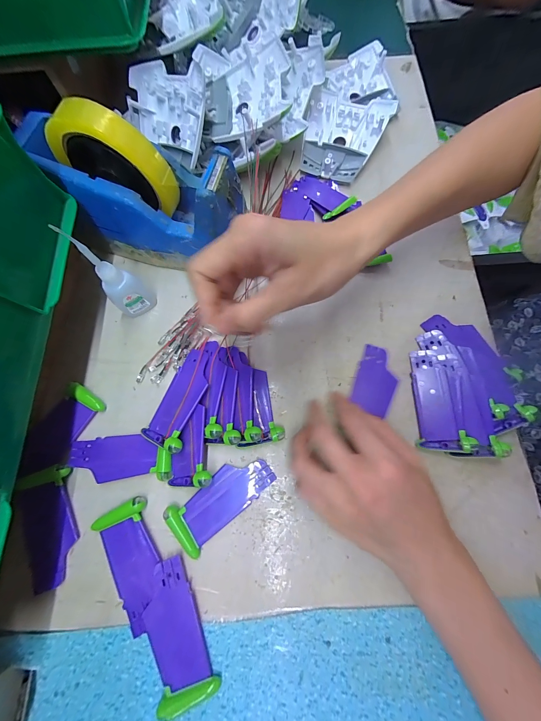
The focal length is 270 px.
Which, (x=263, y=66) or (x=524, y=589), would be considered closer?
(x=524, y=589)

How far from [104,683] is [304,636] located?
150 mm

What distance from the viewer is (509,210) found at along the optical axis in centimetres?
26.2

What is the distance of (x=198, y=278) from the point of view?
6.51 inches

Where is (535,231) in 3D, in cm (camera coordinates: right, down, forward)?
(23.0, -11.2, 23.2)

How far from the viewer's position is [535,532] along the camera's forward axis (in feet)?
0.70

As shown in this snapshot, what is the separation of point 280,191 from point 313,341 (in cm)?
19.6

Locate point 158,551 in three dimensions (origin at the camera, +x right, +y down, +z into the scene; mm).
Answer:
(-91, 155, 216)

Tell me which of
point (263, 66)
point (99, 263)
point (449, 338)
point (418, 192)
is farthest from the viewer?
point (263, 66)

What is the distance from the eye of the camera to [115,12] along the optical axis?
238 mm

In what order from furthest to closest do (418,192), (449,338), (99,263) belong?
(449,338) > (99,263) > (418,192)

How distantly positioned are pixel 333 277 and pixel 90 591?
303mm

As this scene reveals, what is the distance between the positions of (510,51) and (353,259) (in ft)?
2.33

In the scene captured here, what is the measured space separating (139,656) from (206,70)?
0.56 m

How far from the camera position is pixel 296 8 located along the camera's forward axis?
0.922 feet

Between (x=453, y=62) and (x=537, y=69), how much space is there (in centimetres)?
16.7

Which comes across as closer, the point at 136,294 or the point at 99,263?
the point at 99,263

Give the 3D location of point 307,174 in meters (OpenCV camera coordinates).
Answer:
(0.044, -0.225, 0.323)

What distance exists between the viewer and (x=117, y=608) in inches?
8.21

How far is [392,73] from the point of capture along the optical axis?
36.1 centimetres

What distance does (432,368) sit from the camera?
0.818ft

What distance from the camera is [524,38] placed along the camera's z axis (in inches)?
18.67

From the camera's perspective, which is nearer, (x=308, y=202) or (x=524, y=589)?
(x=524, y=589)
